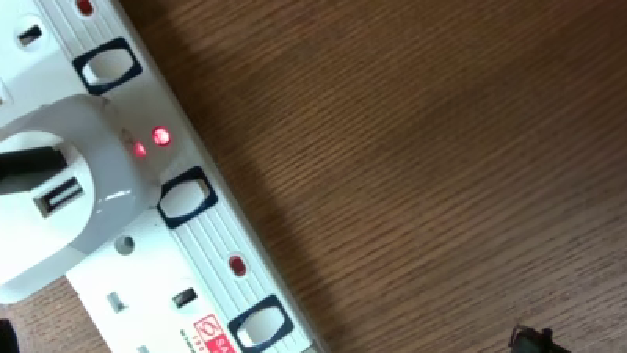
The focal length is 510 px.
What's the distance from my viewpoint to the spot at (569, 294)? Round it.
=> 0.21 m
What depth would a depth sensor at the camera report for the spot at (466, 305)? Round it.
=> 0.21 m
Depth reading at the spot at (97, 334)? Round it.
=> 0.20 m
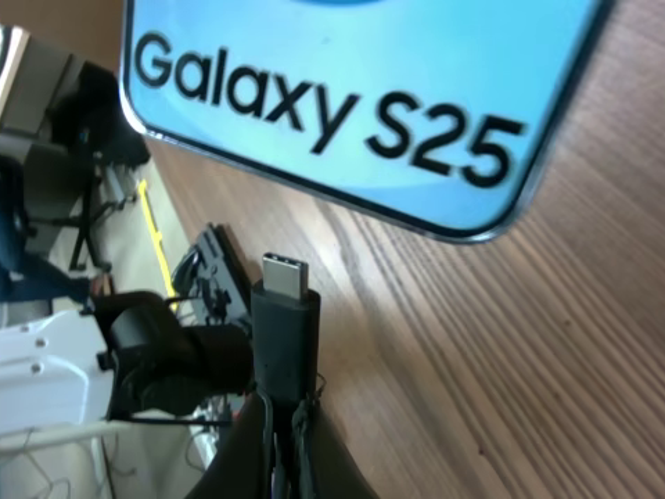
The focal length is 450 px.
What's the distance from my viewpoint to the spot at (72, 379)? Round it.
=> 0.26 m
What depth would a depth sensor at the camera report for the spot at (18, 90)? Round it.
=> 1.82 m
Depth reading at the spot at (148, 20)? Round it.
=> 0.07 m
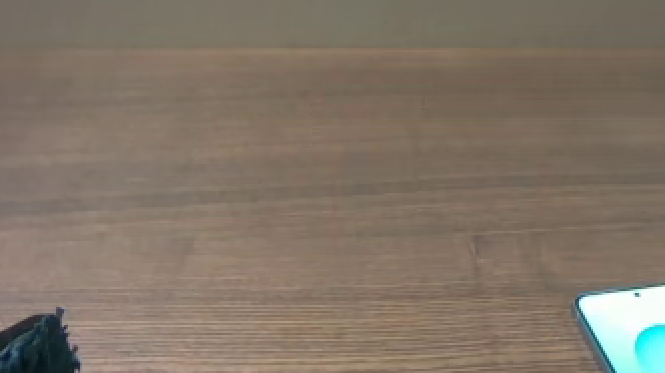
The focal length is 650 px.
What's the distance from my viewpoint to the spot at (292, 368)? Round it.
=> 0.31 m
What depth would a depth sensor at the camera report for the spot at (608, 224)? Round it.
=> 0.39 m
Depth reading at the spot at (336, 10)? Round it.
=> 0.60 m
